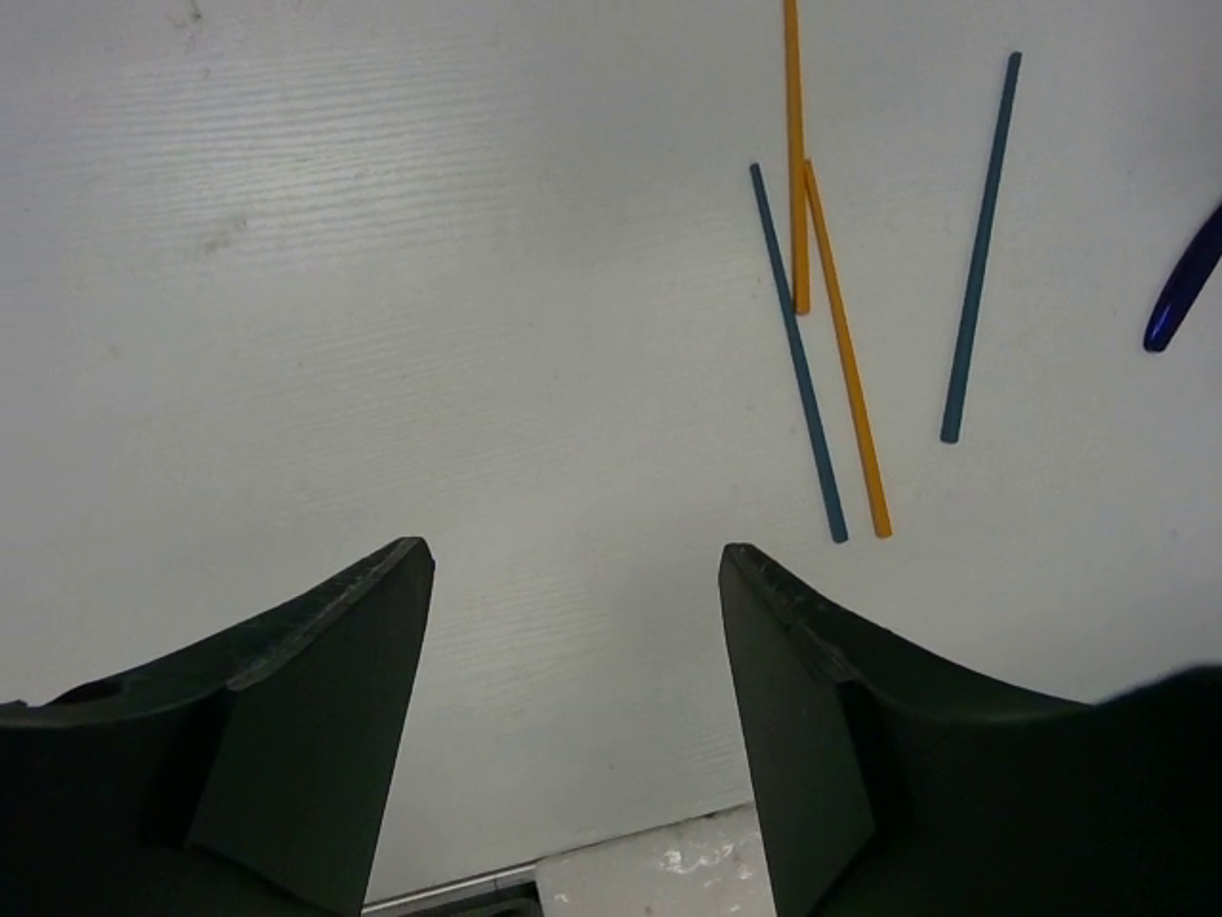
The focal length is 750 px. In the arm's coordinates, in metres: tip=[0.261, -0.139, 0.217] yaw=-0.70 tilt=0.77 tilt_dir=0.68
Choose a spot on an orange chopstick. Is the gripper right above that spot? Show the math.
Orange chopstick: at (871, 472)
Spot straight below the gripper: (512, 452)
Gap right in the picture ≈ 0.177 m
Gap up in the picture ≈ -0.010 m
Picture right, in the arm's axes = (cos(yaw), sin(yaw)) = (cos(-0.70), sin(-0.70)) = (0.765, -0.644)
Picture up, in the arm's axes = (-sin(yaw), cos(yaw)) = (0.644, 0.765)
Move = gap right × picture right + gap up × picture up = 0.177 × (0.765, -0.644) + (-0.010) × (0.644, 0.765) = (0.129, -0.122) m
New position = tip + move = (0.261, -0.139) + (0.129, -0.122) = (0.390, -0.261) m
Distance to move = √(0.129² + (-0.122)²) = 0.178 m
Lined up (within 0.02 m)? 0.178 ≥ 0.02, so no
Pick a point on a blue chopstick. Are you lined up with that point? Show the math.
Blue chopstick: at (821, 449)
Spot straight below the gripper: (512, 452)
Gap right in the picture ≈ 0.151 m
Gap up in the picture ≈ 0.001 m
Picture right, in the arm's axes = (cos(yaw), sin(yaw)) = (cos(-0.70), sin(-0.70)) = (0.765, -0.644)
Picture up, in the arm's axes = (-sin(yaw), cos(yaw)) = (0.644, 0.765)
Move = gap right × picture right + gap up × picture up = 0.151 × (0.765, -0.644) + 0.001 × (0.644, 0.765) = (0.116, -0.096) m
New position = tip + move = (0.261, -0.139) + (0.116, -0.096) = (0.377, -0.235) m
Distance to move = √(0.116² + (-0.096)²) = 0.151 m
Lined up (within 0.02 m)? 0.151 ≥ 0.02, so no
